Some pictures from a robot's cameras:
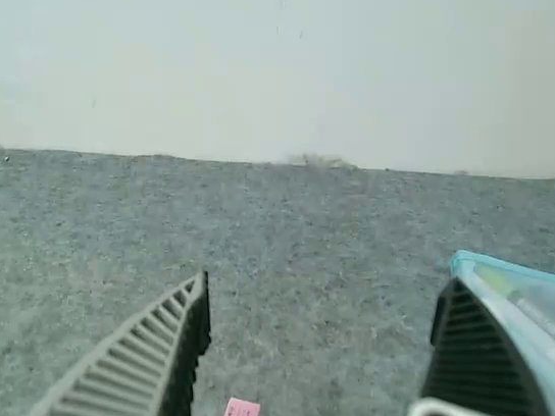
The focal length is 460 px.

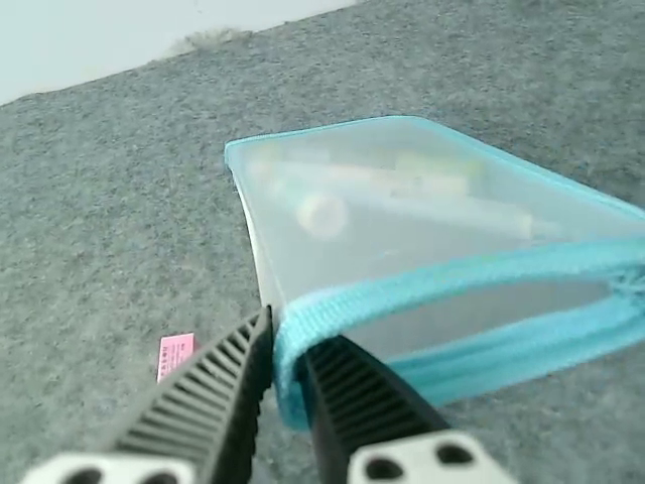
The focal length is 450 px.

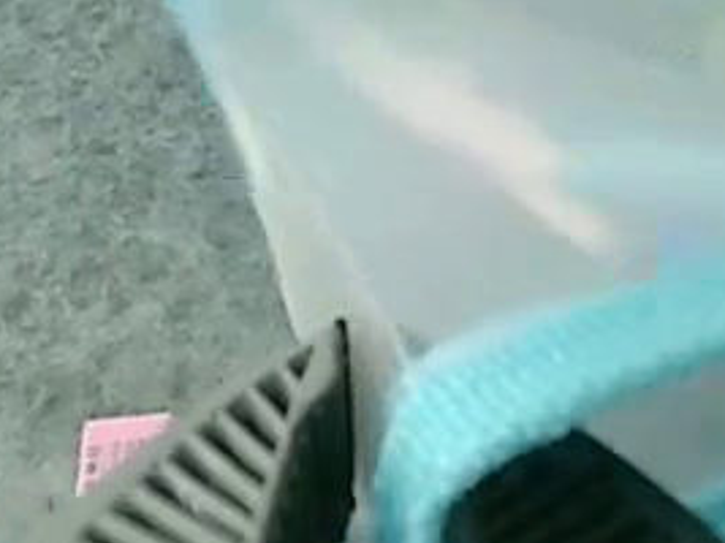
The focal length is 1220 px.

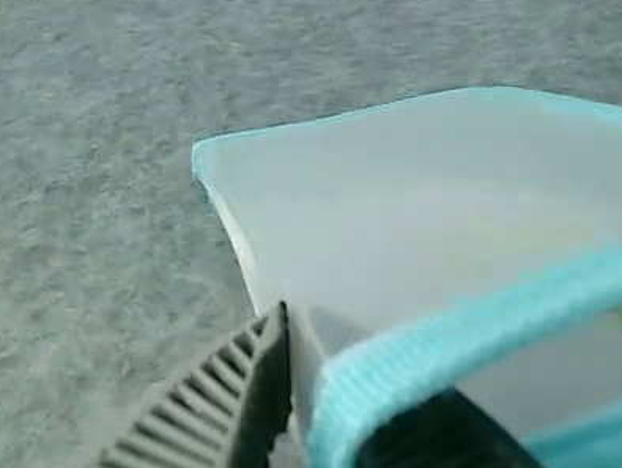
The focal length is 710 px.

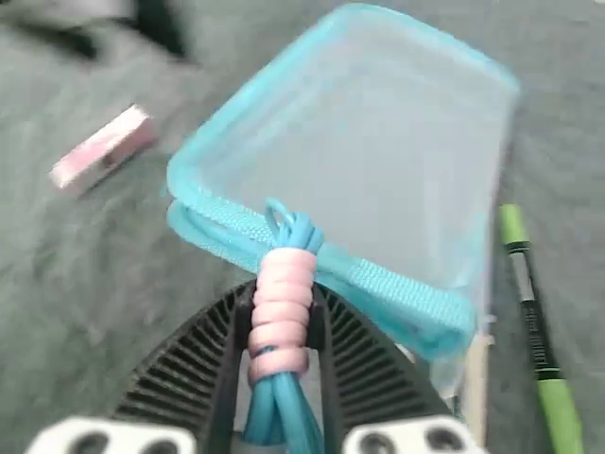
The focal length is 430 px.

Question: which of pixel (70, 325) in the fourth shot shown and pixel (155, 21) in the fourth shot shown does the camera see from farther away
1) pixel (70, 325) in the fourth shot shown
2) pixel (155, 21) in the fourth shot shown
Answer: 2

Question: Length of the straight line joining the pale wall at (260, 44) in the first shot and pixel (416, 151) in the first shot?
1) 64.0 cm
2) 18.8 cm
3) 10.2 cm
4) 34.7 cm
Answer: 2

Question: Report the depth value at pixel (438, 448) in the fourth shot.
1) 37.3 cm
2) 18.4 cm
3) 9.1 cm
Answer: 3

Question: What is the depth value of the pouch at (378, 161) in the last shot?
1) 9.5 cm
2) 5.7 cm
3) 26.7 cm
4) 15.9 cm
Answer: 3

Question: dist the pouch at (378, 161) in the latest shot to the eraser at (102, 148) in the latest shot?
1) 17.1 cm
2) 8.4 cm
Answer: 1

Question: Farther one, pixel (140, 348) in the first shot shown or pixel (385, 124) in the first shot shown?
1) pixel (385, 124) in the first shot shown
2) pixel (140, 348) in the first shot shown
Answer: 1

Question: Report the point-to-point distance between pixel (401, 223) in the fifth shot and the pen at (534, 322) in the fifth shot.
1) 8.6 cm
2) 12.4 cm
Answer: 1

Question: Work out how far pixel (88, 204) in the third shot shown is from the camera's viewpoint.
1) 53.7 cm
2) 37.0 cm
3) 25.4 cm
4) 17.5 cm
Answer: 3

